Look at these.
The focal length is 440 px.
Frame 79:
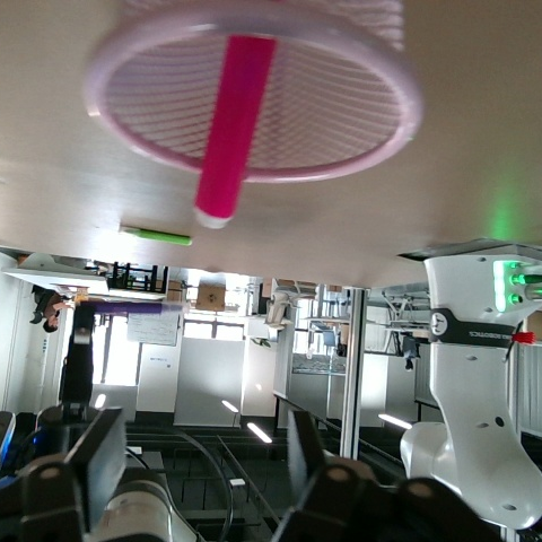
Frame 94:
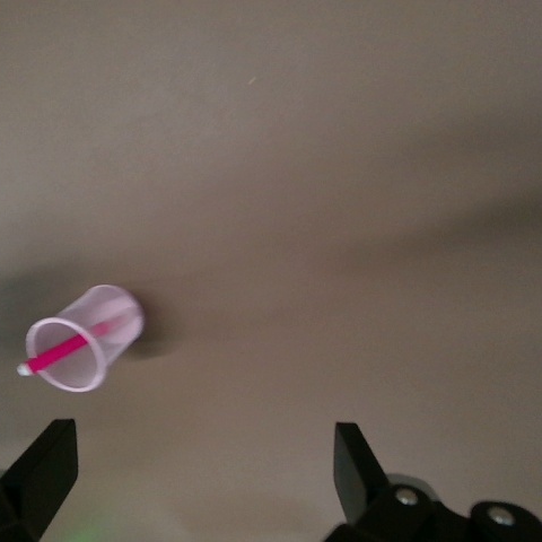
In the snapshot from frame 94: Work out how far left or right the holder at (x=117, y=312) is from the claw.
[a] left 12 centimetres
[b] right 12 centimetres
[a] left 12 centimetres
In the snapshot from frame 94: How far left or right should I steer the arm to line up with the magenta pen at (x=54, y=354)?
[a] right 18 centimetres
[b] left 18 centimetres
[b] left 18 centimetres
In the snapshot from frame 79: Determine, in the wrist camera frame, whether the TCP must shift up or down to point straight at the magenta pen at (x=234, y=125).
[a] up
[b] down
[a] up
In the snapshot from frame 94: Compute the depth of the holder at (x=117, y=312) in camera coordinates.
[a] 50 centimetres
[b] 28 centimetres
[a] 50 centimetres
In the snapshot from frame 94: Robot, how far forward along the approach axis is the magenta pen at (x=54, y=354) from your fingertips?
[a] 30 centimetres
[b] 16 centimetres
[a] 30 centimetres
